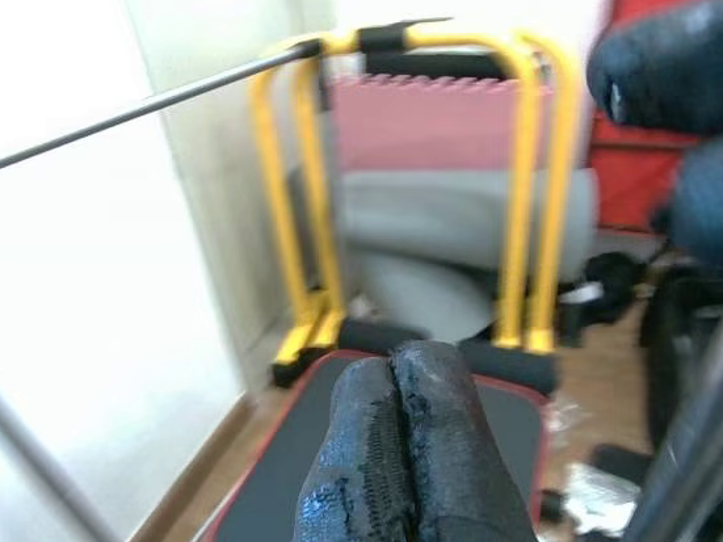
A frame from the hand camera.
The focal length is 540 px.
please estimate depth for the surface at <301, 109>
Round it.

~106 cm

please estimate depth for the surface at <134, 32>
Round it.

~83 cm

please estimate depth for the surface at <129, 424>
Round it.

~90 cm

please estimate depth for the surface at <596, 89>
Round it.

~12 cm

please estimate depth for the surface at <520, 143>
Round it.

~98 cm

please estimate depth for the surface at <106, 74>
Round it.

~79 cm

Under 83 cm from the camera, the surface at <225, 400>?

No

